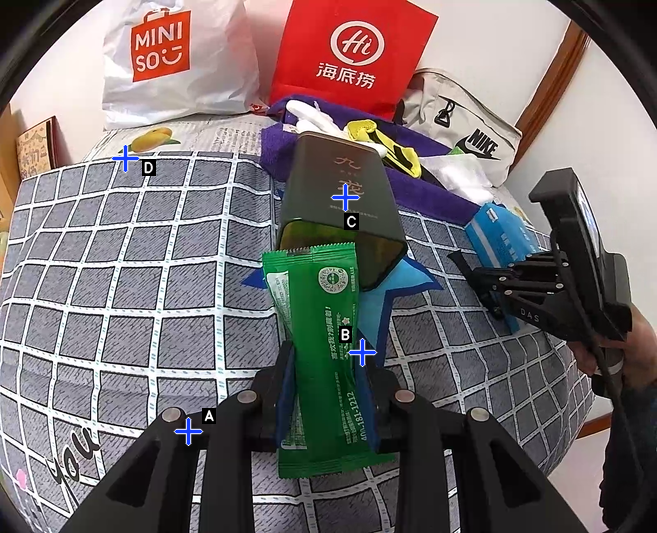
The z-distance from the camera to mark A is 6.3cm.
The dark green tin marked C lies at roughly 15.1cm from the camera.
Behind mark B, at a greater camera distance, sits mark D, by 6.2cm.
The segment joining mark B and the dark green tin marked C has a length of 9.5cm.
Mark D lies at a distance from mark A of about 25.9cm.
